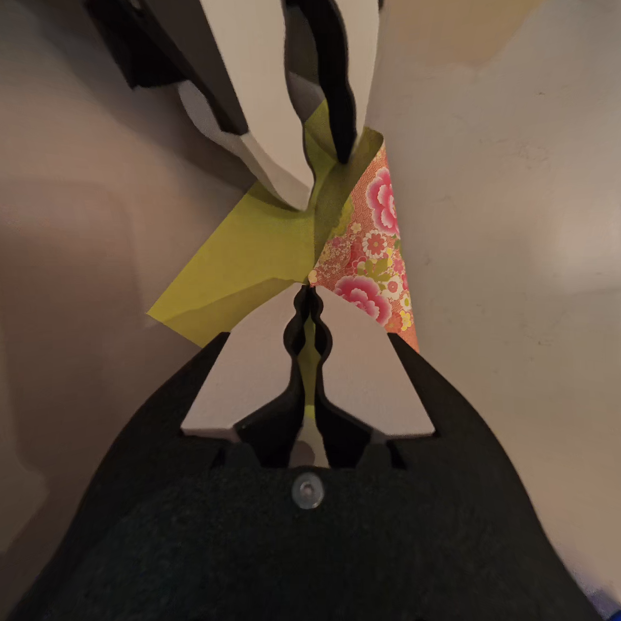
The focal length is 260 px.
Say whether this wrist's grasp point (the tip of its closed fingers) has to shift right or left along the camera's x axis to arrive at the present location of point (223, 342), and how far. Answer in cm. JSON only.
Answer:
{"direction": "left", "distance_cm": 2.9}

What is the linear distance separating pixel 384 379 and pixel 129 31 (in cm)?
12.9

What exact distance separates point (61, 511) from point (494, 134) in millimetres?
332

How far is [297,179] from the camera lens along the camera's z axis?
0.12m

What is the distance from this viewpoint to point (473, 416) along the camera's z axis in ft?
0.22

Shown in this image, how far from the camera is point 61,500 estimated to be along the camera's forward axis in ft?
0.36

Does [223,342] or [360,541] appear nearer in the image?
[360,541]

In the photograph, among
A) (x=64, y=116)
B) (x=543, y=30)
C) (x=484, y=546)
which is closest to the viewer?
(x=484, y=546)

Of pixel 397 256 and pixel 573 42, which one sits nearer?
pixel 397 256

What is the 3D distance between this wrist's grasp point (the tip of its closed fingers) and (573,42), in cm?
31.8

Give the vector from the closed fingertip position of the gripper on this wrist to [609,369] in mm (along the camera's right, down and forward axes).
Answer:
(262, 62, 85)

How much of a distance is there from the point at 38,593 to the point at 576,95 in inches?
15.47

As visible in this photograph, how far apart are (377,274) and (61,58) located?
16.9cm

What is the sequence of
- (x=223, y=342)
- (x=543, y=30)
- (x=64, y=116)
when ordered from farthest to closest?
(x=543, y=30)
(x=64, y=116)
(x=223, y=342)

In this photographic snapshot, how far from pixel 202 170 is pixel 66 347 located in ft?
0.34

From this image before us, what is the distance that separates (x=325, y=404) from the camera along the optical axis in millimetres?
70

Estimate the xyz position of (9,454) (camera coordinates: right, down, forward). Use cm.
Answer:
(-12.2, 5.9, 10.6)

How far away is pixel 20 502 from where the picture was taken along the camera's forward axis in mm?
107

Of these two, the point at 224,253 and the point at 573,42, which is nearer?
the point at 224,253

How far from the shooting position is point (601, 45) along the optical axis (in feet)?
0.76

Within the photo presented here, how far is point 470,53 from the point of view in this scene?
18.5cm

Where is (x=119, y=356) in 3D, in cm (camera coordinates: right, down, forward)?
(-8.7, 2.1, 11.9)

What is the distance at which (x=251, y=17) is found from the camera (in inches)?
2.90

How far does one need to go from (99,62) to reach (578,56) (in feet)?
1.16

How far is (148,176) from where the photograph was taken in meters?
0.12

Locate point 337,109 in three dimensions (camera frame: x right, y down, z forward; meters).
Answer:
(0.013, -0.096, 0.124)

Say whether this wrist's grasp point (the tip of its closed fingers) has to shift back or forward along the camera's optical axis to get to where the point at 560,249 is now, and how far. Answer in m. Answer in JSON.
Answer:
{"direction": "forward", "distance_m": 0.068}
